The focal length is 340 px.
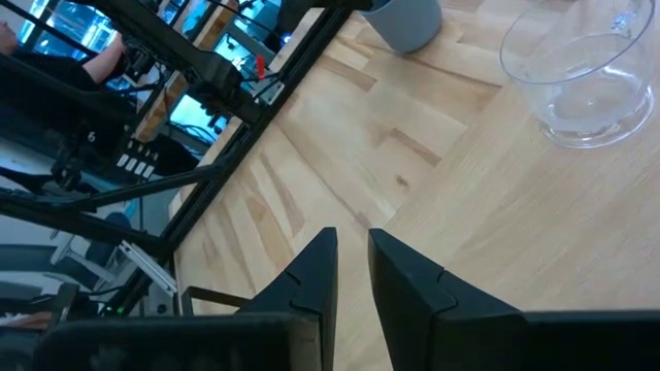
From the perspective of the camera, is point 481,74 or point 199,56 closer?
point 481,74

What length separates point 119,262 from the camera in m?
2.258

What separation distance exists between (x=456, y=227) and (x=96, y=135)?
1968 millimetres

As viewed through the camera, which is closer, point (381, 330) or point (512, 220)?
point (512, 220)

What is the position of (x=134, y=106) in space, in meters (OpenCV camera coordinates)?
(-1.026, -0.414, 1.773)

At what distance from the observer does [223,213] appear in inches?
26.20

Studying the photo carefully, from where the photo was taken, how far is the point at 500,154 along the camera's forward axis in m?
0.279

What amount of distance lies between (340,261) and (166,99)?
1.430 meters

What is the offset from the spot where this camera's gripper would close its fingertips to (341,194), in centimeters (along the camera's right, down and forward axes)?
(0.8, -0.5, 34.8)

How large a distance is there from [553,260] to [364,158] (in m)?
0.268

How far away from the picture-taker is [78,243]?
215.4 cm

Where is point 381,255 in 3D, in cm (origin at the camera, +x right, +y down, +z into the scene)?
(1.4, 1.9, 9.1)

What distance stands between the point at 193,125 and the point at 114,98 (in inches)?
17.16

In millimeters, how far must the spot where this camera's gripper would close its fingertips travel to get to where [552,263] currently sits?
183

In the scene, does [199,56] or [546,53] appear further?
[199,56]

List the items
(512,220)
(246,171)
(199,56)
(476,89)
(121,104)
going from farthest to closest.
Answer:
(121,104)
(246,171)
(199,56)
(476,89)
(512,220)

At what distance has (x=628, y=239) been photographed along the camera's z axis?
0.202 meters

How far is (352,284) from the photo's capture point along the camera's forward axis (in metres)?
0.326

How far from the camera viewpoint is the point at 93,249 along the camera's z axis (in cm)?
221.6

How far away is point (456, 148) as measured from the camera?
0.309 meters

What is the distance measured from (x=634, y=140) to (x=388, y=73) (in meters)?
0.326

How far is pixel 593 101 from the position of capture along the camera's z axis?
24.2 cm

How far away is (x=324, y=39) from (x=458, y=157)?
45.6 cm

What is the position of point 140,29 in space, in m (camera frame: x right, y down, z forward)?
(-0.287, -0.238, 0.510)

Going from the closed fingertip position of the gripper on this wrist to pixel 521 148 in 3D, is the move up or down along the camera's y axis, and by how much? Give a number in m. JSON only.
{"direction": "up", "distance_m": 0.047}

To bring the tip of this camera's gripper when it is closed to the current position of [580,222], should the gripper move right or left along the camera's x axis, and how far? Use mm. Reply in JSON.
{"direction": "right", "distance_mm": 157}

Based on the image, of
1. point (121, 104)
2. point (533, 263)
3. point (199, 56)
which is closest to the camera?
point (533, 263)
